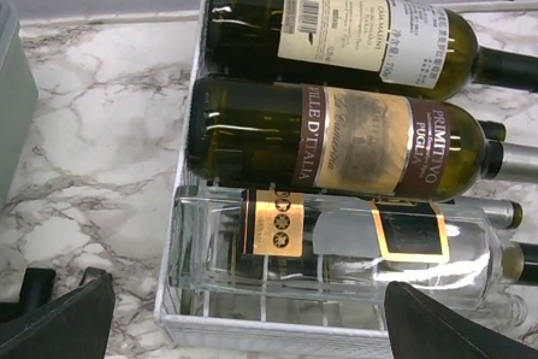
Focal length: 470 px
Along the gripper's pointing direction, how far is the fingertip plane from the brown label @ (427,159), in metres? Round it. 0.16 m from the fingertips.
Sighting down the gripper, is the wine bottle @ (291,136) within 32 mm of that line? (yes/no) no
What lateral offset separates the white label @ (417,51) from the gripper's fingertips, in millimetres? My estimate is 115 mm right.
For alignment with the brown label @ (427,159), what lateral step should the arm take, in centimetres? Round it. About 11 cm right.
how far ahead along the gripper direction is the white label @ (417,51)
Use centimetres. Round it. Roughly 24 cm.
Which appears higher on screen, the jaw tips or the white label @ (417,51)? In the shot, the white label @ (417,51) appears higher than the jaw tips.
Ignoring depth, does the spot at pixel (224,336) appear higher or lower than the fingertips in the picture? The spot at pixel (224,336) is lower in the picture.
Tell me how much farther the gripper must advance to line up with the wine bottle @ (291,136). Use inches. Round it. Around 6 in forward.
